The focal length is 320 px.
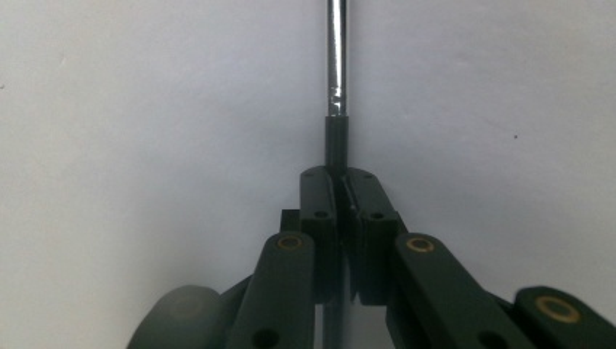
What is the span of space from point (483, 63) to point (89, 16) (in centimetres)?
13.7

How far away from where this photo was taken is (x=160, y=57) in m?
0.112

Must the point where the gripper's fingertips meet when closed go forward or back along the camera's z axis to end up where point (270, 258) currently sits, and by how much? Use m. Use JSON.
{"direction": "back", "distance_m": 0.048}

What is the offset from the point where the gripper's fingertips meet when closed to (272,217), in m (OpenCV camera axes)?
(-0.022, 0.010, 0.005)

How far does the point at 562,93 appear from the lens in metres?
0.102

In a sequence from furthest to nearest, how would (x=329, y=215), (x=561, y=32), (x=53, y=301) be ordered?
(x=53, y=301)
(x=561, y=32)
(x=329, y=215)

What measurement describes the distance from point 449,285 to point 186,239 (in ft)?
0.322

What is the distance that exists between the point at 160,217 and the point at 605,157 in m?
0.158

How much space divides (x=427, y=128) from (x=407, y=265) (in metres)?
0.060

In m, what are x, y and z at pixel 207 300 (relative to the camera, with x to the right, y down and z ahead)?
(-0.018, 0.022, 0.055)

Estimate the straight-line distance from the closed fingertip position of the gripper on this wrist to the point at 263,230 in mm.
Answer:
30

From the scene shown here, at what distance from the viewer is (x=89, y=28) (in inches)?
4.44

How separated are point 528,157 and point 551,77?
0.027m

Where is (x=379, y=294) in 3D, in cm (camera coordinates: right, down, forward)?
(1.7, 2.9, 7.5)

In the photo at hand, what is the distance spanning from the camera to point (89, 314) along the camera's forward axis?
132 millimetres

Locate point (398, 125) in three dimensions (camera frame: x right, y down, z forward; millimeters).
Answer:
(31, -17, 108)

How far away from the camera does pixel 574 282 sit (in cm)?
11.1

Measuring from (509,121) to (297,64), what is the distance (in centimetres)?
7.4

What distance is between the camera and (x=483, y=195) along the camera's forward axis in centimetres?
10.9

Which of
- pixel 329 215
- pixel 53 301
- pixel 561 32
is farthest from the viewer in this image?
pixel 53 301

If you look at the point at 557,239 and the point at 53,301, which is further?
the point at 53,301

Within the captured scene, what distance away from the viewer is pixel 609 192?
0.345 feet

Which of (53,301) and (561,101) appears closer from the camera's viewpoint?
(561,101)

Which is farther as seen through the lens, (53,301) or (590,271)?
(53,301)

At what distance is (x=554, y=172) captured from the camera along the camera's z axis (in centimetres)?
10.6

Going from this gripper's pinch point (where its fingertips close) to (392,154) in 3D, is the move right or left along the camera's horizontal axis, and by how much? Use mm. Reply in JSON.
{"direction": "right", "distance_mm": 21}

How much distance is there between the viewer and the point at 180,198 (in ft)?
0.393
